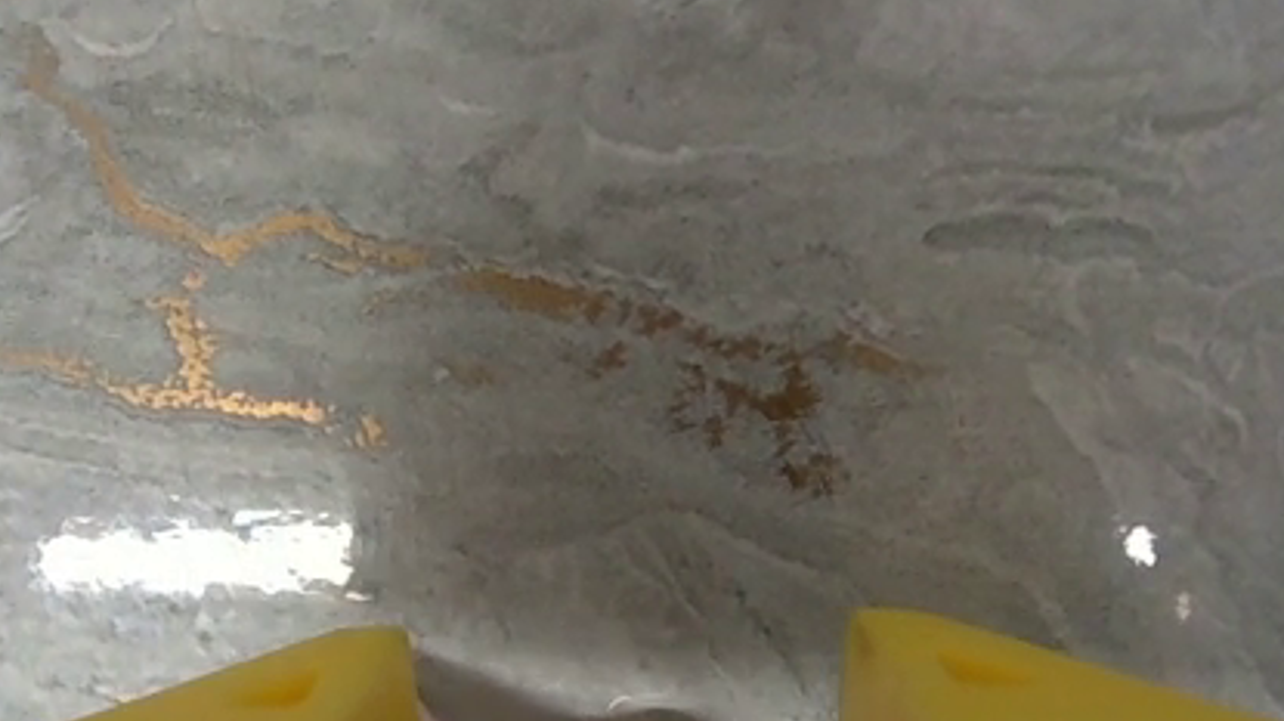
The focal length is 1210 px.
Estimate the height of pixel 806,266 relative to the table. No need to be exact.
Approximately 0 cm
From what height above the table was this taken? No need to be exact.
Approximately 10 cm
